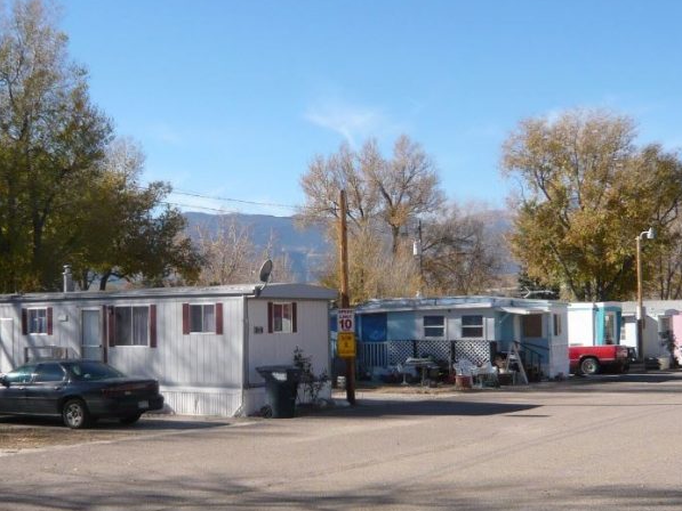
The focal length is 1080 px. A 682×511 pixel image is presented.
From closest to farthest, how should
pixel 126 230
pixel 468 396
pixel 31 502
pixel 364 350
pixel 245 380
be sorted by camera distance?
1. pixel 31 502
2. pixel 245 380
3. pixel 468 396
4. pixel 364 350
5. pixel 126 230

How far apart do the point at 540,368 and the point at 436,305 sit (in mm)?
4348

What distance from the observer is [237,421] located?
2187 cm

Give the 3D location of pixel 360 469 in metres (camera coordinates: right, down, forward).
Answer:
(0.25, 2.75, 13.76)

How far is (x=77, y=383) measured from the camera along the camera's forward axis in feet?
66.3

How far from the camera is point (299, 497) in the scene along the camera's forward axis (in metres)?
11.4

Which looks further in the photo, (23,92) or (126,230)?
(126,230)

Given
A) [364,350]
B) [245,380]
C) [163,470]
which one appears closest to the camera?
[163,470]

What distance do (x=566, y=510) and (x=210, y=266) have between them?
50579 mm

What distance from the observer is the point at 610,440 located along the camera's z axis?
16708 mm

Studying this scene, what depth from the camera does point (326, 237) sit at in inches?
2493

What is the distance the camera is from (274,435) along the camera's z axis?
18.8m

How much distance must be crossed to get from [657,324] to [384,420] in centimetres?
3238

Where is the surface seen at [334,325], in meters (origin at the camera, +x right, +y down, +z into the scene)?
(-0.26, 2.58, 39.52)

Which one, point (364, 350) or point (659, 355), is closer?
point (364, 350)

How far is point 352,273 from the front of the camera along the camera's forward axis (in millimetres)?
55604

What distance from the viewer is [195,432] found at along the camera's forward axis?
19.1 m

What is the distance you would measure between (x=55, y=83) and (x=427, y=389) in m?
17.9

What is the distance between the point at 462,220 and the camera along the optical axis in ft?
230

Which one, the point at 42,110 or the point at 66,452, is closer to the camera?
the point at 66,452

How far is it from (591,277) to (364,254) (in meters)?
12.0

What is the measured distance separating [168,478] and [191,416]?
9.84 metres

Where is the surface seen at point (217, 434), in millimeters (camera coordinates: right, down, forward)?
(-2193, 3181, 18972)
